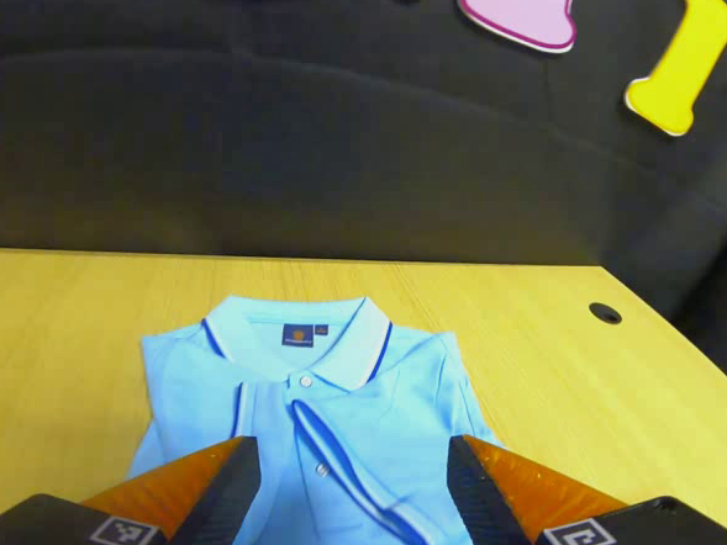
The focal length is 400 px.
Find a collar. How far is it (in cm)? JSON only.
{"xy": [346, 366], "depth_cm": 30.9}
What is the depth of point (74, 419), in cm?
19.8
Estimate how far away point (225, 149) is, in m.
0.314
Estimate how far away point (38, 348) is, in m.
0.238
